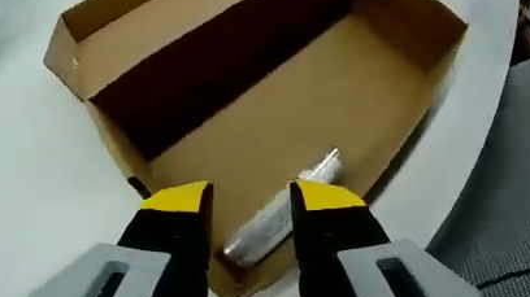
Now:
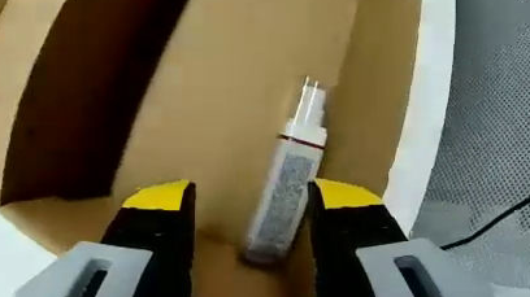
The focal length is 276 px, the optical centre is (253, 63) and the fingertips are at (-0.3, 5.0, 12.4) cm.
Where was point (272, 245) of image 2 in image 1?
[243, 253]
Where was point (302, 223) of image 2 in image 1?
[285, 239]
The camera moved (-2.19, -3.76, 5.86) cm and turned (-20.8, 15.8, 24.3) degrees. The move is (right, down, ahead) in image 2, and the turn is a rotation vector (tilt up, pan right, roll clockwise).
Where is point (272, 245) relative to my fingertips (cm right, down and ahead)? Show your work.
Same point in image 1: (243, 253)
Lens distortion: noticeable, but triangulation still works here
With the camera's turn undone = (243, 253) rotated by (20.8, -15.8, -24.3) degrees = (224, 138)
Disparity in y = 138 − 245 = -107 px
Pixels from centre = 138 − 63 = 75 px
Depth = (focal length × move down − pixels from centre × move ahead) / disparity = (276 × (-3.76) − 75 × 5.86) / (-107) = (-1037.76 − 439.5) / (-107) = -1477.26 / (-107) = 13.8 cm
Right of the camera ≈ 1.1 cm
Down from the camera ≈ 10.9 cm
Offset = (right, down, depth) − fingertips = (1.1, 10.9, 13.8) − (-0.3, 5.0, 12.4) = (1.4, 5.9, 1.4) cm
Between the fingers? no
